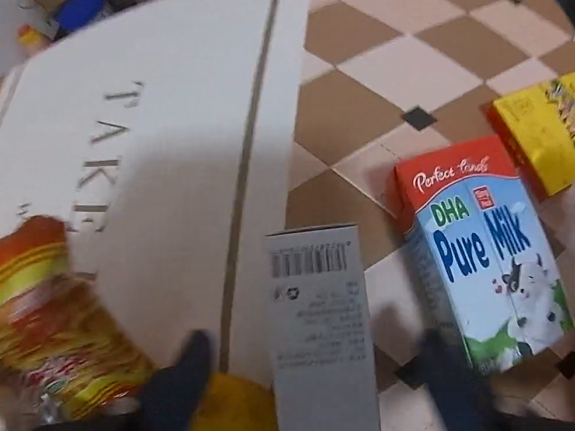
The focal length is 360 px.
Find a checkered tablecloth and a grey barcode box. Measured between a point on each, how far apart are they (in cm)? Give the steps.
Checkered tablecloth: pixel (370, 47), depth ≈ 17.0 cm
Grey barcode box: pixel (324, 368), depth ≈ 9.9 cm
Offset across the image ≈ 14.2 cm
Depth offset = 17.0 - 9.9 = 7.1 cm
Distance = √(offset across the image² + depth offset²) = √(14.2² + 7.1²) = 15.9 cm
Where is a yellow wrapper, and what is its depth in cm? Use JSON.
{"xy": [236, 420], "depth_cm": 11.1}
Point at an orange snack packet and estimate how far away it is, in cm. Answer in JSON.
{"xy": [19, 321], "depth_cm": 7.8}
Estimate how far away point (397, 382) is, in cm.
13.5
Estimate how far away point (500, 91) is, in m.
0.161
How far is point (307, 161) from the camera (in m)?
0.157
